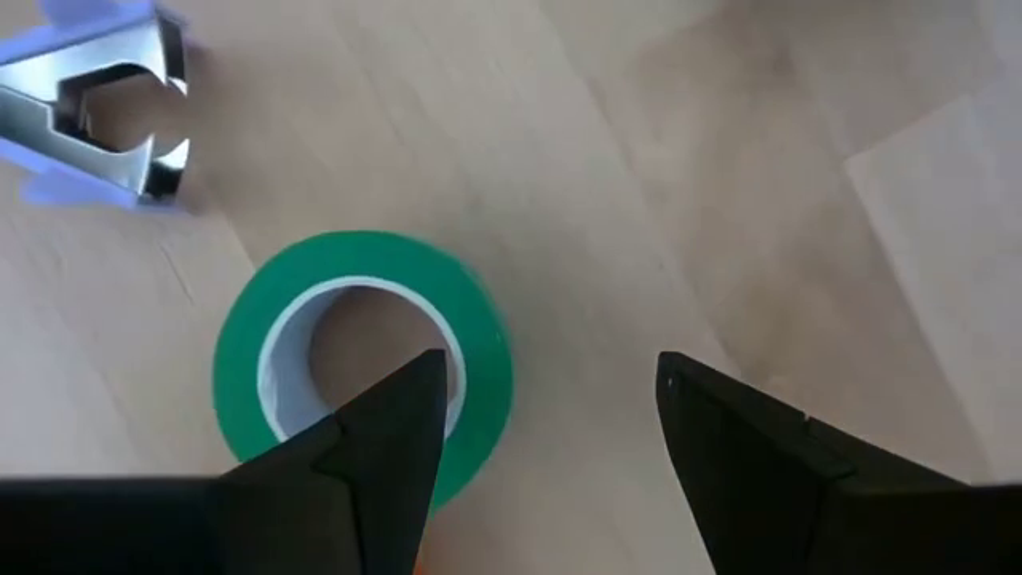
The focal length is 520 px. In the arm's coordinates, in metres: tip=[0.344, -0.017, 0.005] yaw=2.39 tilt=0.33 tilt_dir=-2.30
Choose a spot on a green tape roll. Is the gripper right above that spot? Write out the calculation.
Green tape roll: at (364, 371)
Spot straight below the gripper: (551, 356)
Offset right in the image ≈ -0.047 m
Offset up in the image ≈ -0.004 m
Image right, in the arm's axes = (cos(yaw), sin(yaw)) = (cos(2.39), sin(2.39)) = (-0.731, 0.683)
Image up, in the arm's axes = (-sin(yaw), cos(yaw)) = (-0.683, -0.731)
Move = offset right × image right + offset up × image up = -0.047 × (-0.731, 0.683) + (-0.004) × (-0.683, -0.731) = (0.037, -0.029) m
New position = tip + move = (0.344, -0.017) + (0.037, -0.029) = (0.381, -0.046) m
Length of the move = √(0.037² + (-0.029)²) = 0.047 m
Lined up (within 0.02 m)? 0.047 ≥ 0.02, so no
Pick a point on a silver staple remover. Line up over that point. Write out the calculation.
Silver staple remover: at (58, 67)
Spot straight below the gripper: (551, 356)
Offset right in the image ≈ -0.106 m
Offset up in the image ≈ 0.064 m
Image right, in the arm's axes = (cos(yaw), sin(yaw)) = (cos(2.39), sin(2.39)) = (-0.731, 0.683)
Image up, in the arm's axes = (-sin(yaw), cos(yaw)) = (-0.683, -0.731)
Move = offset right × image right + offset up × image up = -0.106 × (-0.731, 0.683) + 0.064 × (-0.683, -0.731) = (0.034, -0.119) m
New position = tip + move = (0.344, -0.017) + (0.034, -0.119) = (0.378, -0.136) m
Length of the move = √(0.034² + (-0.119)²) = 0.124 m
Lined up to begin with (within 0.02 m)? 0.124 ≥ 0.02, so no
